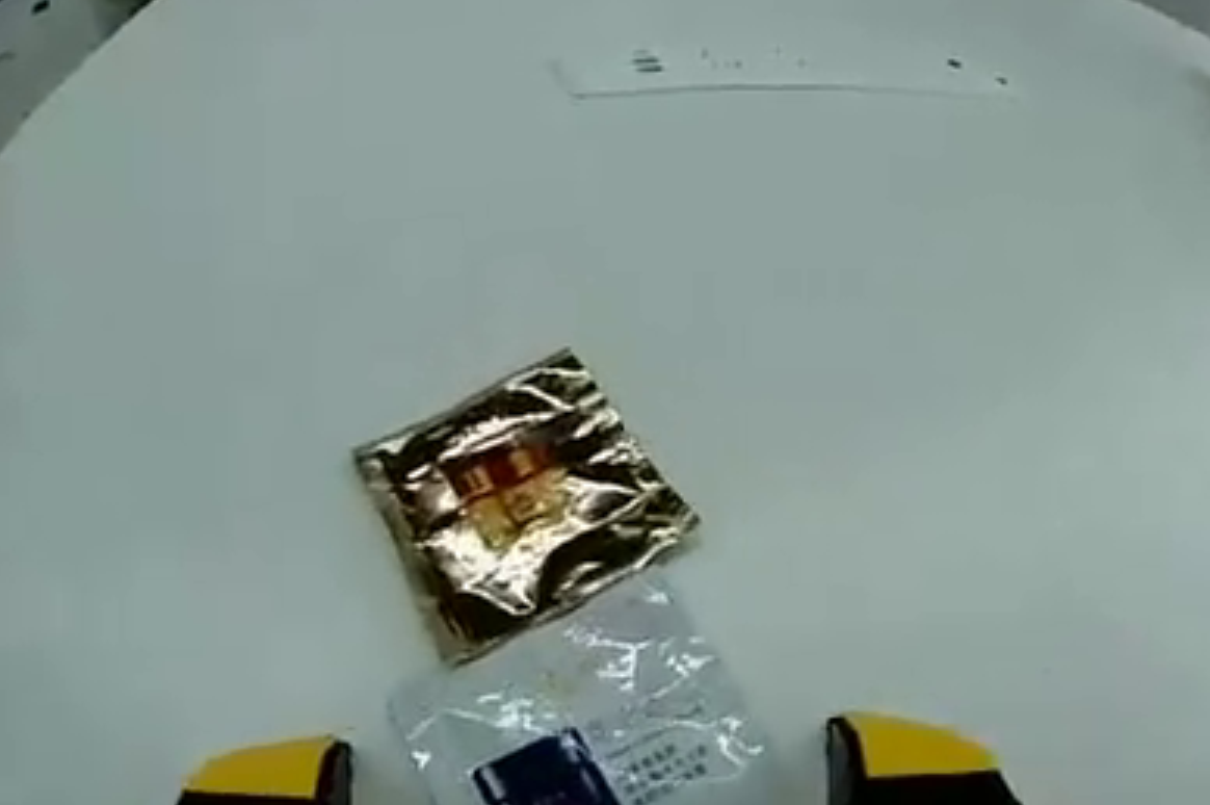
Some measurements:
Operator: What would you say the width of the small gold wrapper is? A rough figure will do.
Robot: 6 cm
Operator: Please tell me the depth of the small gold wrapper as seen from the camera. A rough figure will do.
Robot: 16 cm
